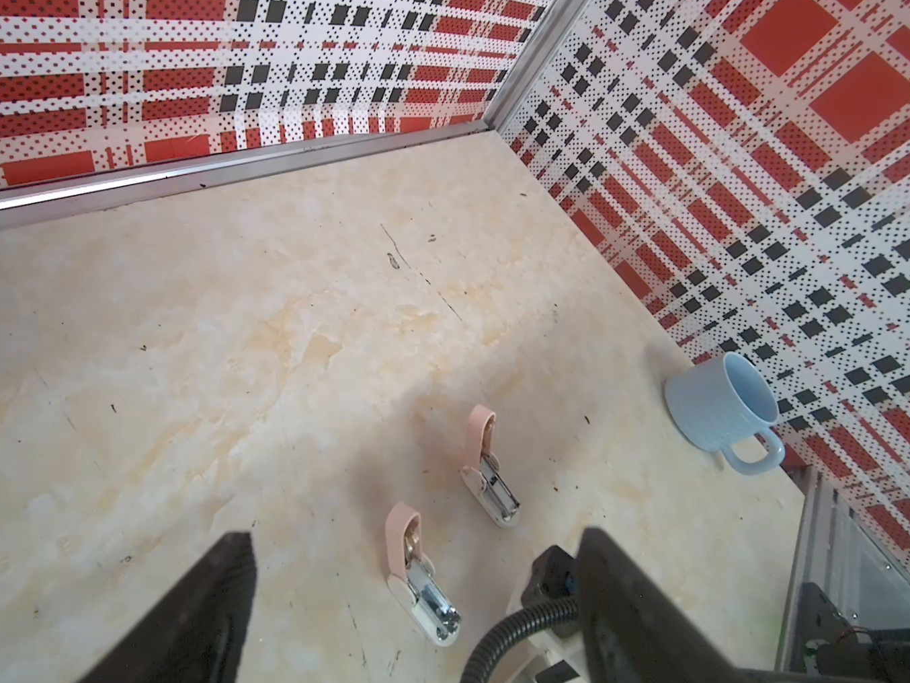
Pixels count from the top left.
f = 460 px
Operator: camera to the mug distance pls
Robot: I'd say 55.3 cm.
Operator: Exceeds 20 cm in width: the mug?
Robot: no
